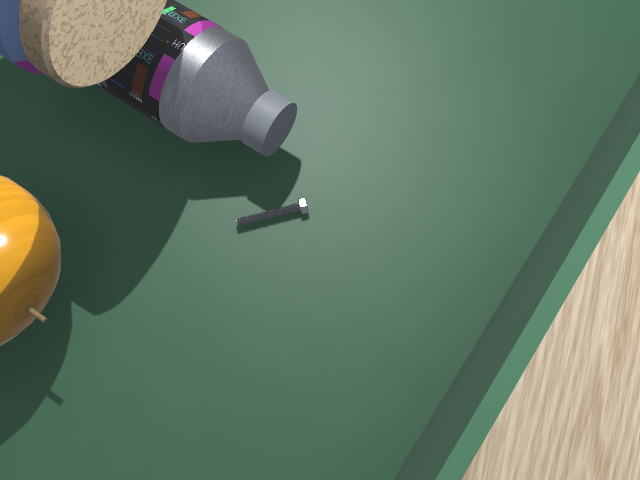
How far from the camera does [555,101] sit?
1.292 ft

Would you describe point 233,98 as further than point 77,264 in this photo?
No

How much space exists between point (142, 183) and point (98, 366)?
0.097 metres

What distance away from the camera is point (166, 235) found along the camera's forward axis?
373mm

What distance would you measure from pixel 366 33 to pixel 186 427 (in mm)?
235

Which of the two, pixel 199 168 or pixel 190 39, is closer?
pixel 190 39

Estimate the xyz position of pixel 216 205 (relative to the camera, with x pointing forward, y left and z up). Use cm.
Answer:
(37.8, 5.4, 1.8)

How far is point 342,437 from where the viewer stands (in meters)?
0.337

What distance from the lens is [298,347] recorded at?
352 mm

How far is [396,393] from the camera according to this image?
0.344 metres

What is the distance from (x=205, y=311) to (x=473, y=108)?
0.589 ft

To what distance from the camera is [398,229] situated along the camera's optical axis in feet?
1.218

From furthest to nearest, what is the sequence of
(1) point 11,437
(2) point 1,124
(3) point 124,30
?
(2) point 1,124
(1) point 11,437
(3) point 124,30

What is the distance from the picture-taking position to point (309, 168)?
38.4cm

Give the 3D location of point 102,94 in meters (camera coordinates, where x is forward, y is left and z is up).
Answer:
(0.401, 0.120, 0.081)

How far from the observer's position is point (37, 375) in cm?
35.0

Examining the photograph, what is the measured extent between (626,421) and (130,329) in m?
0.241

